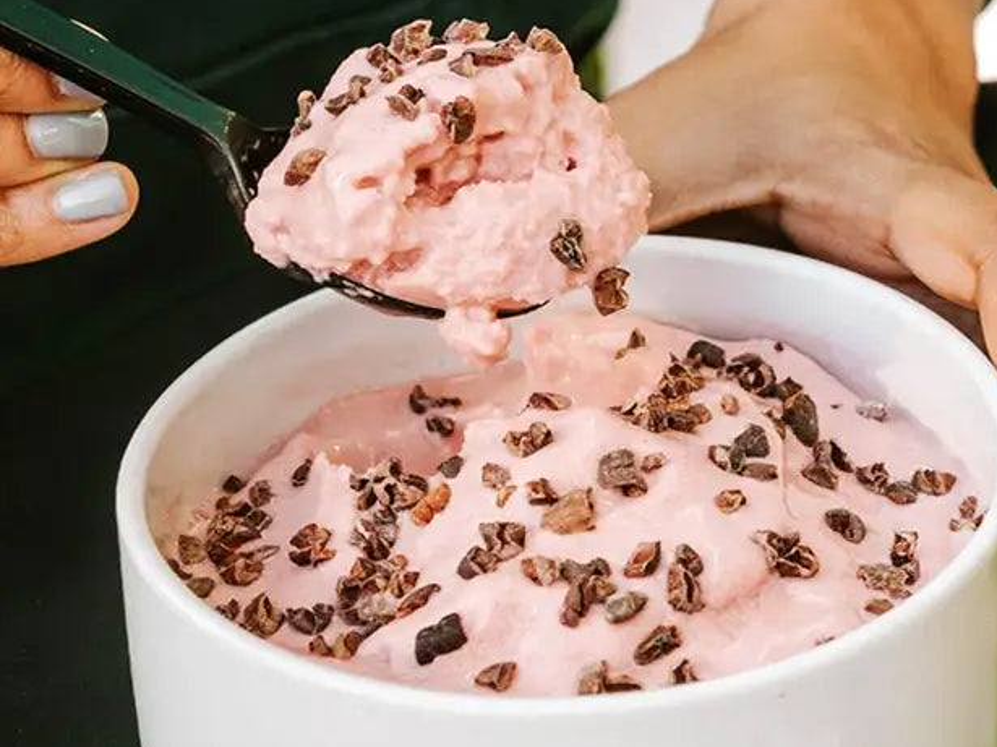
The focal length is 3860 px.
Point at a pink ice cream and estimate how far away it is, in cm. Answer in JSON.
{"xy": [581, 519], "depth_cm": 61.0}
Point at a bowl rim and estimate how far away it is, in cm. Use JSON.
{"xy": [662, 697], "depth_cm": 55.9}
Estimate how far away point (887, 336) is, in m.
0.671
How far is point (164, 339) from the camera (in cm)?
80.4
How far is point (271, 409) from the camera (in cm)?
67.1
